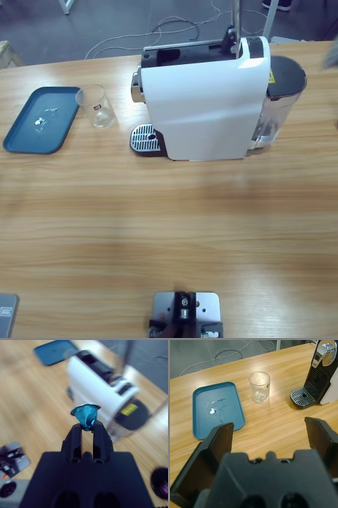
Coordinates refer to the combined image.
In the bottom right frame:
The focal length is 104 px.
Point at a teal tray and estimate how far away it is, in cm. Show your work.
Position in the image: (216, 410)
Endpoints: (192, 416), (240, 402)
Apparent size = √((240 - 192)² + (416 - 402)²) = 50 px
Real size ≈ 17.5 cm
Distance from the camera = focal length · real size / apparent size = 104 · 17.5 / 50 = 36.4 cm
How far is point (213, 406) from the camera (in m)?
0.39
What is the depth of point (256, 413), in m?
0.38
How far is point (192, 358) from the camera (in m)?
1.80
